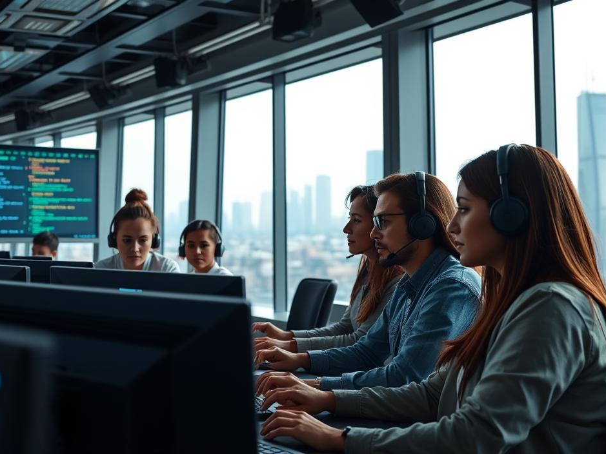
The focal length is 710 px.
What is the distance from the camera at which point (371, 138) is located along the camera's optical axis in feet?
15.9

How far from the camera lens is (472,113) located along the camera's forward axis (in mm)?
4240

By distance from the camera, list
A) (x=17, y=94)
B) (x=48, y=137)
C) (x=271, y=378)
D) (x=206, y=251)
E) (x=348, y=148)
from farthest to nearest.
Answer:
(x=48, y=137), (x=17, y=94), (x=348, y=148), (x=206, y=251), (x=271, y=378)

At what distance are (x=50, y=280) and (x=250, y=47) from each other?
12.6 feet

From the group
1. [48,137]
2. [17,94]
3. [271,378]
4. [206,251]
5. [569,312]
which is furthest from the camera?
[48,137]

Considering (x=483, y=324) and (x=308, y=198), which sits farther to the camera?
(x=308, y=198)

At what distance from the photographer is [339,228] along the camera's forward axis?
5098 millimetres

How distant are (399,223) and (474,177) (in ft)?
2.14

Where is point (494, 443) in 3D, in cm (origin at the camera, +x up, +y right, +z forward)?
(-36, 31, 118)

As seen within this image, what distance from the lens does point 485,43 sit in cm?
424

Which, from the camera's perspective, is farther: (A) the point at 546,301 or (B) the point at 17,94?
(B) the point at 17,94

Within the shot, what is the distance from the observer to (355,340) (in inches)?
102

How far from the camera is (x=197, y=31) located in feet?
18.9

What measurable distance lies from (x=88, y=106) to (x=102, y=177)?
2.82 ft

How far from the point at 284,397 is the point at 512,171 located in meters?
0.67

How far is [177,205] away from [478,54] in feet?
11.8

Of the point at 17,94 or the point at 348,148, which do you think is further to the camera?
the point at 17,94

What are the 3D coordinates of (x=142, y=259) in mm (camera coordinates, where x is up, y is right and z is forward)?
(-157, -769, 3372)

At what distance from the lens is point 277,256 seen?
18.5 ft

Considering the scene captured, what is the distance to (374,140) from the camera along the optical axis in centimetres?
481

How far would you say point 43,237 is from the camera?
17.0 feet

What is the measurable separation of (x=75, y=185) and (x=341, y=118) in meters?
2.37

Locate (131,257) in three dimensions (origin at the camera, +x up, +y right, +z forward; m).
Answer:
(-0.15, -0.82, 3.33)
